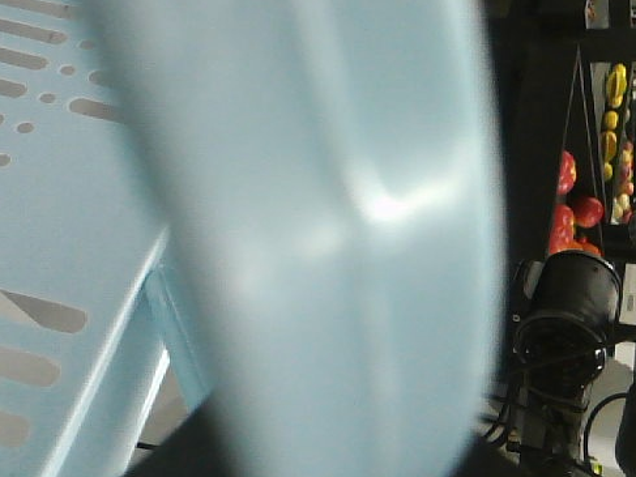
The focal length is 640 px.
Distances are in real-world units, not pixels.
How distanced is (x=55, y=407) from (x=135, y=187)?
3.31 inches

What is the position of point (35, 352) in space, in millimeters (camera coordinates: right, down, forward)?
(-89, 36, 208)

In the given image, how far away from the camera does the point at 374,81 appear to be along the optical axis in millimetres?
73

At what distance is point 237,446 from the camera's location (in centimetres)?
7.5

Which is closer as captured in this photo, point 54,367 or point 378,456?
point 378,456

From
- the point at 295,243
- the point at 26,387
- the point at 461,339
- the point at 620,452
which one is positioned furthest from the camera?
the point at 620,452

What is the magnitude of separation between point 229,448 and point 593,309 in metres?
0.454

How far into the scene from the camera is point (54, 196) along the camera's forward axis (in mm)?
239

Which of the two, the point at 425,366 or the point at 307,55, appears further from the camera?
the point at 425,366

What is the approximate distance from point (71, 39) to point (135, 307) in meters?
0.138

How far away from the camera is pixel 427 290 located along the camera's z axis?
0.540 feet

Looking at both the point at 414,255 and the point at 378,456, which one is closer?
the point at 378,456

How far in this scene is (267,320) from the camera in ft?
0.443

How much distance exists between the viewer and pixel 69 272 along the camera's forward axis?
22.2cm

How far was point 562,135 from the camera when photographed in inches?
51.52

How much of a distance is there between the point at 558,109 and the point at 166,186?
1243mm

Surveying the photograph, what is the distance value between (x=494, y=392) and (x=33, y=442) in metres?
0.385

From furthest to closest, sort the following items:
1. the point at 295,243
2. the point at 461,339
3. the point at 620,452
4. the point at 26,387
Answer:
the point at 620,452, the point at 26,387, the point at 461,339, the point at 295,243

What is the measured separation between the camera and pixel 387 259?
0.096m

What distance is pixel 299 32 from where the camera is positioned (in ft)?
0.252

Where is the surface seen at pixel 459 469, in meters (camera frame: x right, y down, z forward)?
(0.015, 0.025, 0.072)

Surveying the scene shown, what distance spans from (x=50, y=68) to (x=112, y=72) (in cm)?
2.7

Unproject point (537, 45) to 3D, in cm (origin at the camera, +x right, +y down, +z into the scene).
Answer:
(50.7, -44.7, 146.7)
